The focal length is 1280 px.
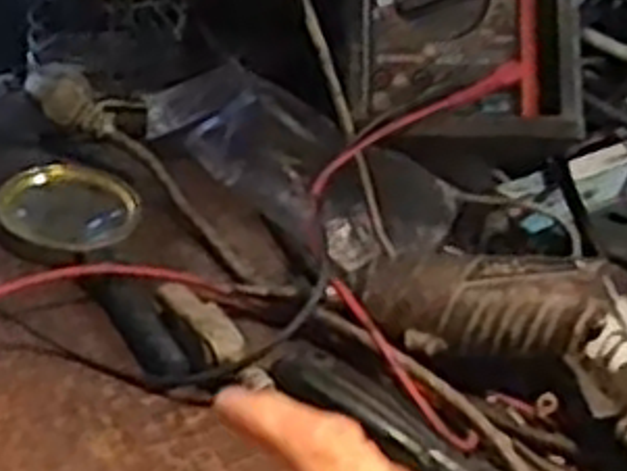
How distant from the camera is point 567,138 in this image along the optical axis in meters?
0.593

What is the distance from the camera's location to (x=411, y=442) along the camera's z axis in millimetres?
487

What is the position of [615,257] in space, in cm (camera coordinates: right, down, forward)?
(13.5, 0.9, 58.7)

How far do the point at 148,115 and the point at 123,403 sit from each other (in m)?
0.177

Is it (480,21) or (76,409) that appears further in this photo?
(480,21)

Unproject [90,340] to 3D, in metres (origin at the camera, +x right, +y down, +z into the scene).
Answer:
(-0.093, 0.044, 0.533)

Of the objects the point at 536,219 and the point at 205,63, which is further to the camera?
the point at 205,63

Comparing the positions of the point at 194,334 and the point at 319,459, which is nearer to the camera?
the point at 319,459

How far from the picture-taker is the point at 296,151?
652 millimetres

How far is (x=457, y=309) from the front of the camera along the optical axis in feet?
1.720

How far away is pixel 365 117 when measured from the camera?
59.2cm

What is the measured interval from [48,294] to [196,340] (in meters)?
0.077

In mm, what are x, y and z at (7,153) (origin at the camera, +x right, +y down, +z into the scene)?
(-154, -41, 634)

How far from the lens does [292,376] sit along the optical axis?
0.500 metres

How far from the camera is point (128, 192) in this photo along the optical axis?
1.975 feet

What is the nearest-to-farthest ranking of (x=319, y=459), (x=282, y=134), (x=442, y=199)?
(x=319, y=459), (x=442, y=199), (x=282, y=134)

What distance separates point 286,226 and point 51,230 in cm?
11.3

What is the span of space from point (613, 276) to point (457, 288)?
2.64 inches

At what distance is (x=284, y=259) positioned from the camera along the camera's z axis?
0.599 m

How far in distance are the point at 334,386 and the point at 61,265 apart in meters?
0.143

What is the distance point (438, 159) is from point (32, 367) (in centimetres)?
21.2

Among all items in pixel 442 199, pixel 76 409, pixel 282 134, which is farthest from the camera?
pixel 282 134

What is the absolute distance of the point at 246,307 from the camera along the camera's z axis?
55.3 centimetres
